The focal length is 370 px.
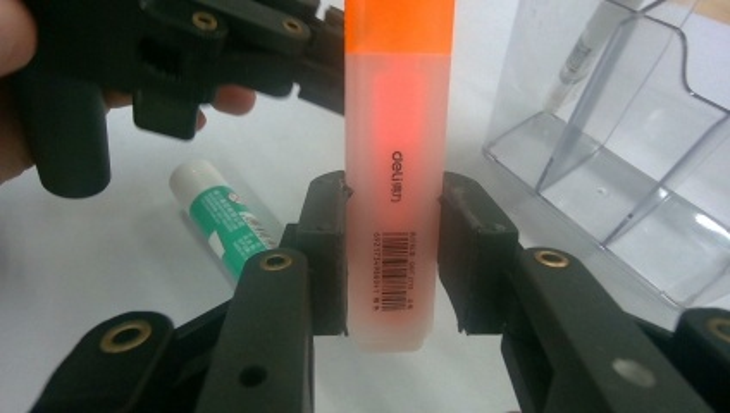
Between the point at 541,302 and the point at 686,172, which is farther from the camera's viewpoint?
the point at 686,172

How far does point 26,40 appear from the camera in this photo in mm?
76

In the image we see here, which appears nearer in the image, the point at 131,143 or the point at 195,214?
the point at 195,214

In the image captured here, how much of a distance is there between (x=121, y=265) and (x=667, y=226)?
0.907ft

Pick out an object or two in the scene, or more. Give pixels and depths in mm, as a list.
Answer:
- highlighter (389, 198): 85 mm

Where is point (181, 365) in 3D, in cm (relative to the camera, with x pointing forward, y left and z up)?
(6.1, 3.0, -2.6)

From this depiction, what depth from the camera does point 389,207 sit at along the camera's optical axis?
0.282ft

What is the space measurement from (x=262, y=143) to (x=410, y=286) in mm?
173

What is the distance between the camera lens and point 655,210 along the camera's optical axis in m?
0.19

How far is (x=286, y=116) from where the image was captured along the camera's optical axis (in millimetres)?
248

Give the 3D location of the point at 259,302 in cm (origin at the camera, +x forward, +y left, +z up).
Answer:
(6.0, 1.7, -1.5)

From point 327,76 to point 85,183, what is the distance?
0.11 m

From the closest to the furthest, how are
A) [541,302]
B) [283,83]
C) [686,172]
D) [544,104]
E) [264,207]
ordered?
[541,302], [283,83], [686,172], [544,104], [264,207]

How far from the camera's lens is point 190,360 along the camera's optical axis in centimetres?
6.3

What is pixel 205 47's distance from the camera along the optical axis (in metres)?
0.09

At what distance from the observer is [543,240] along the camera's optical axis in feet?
0.61

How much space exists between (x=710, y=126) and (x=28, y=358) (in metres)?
0.28

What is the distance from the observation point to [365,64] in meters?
0.08
